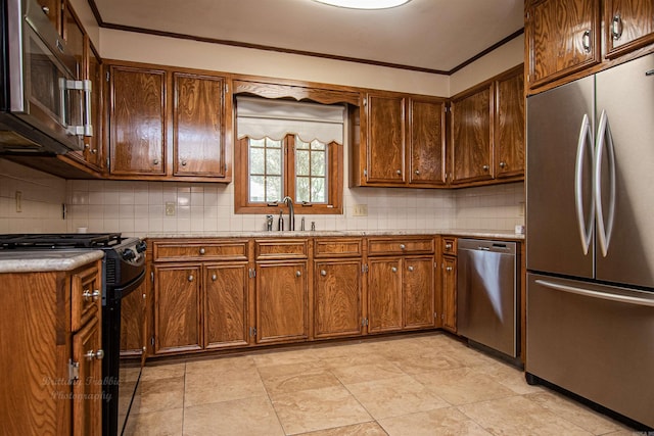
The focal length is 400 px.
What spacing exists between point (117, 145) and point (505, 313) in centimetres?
304

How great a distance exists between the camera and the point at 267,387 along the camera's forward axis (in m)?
2.47

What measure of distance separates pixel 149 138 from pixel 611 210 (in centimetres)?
299

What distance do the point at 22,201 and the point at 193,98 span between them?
4.59 feet

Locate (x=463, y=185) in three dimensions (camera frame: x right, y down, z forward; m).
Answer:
(1.26, -0.30, 3.74)

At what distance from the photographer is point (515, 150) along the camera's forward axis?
310 centimetres

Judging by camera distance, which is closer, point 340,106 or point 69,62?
point 69,62

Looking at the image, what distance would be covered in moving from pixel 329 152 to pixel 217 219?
1.23 m

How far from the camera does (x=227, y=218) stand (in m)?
3.50

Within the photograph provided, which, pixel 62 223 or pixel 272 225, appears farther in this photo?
pixel 272 225

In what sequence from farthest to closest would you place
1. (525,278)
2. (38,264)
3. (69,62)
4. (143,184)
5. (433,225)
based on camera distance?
1. (433,225)
2. (143,184)
3. (525,278)
4. (69,62)
5. (38,264)

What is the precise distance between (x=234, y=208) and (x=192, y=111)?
0.87m

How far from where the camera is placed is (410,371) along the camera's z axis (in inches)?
107

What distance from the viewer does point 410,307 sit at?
349 centimetres

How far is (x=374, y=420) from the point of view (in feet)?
6.75

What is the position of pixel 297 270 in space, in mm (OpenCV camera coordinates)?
(-228, 408, 3164)

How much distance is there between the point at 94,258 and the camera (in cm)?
138

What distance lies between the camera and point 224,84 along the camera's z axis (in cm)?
322

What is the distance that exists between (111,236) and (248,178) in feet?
5.86

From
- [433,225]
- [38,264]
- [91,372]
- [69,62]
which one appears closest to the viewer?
[38,264]

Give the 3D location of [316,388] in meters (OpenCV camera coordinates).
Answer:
(-0.07, 1.04, 2.45)

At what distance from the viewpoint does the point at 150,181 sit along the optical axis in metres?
3.25

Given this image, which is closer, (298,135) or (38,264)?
(38,264)
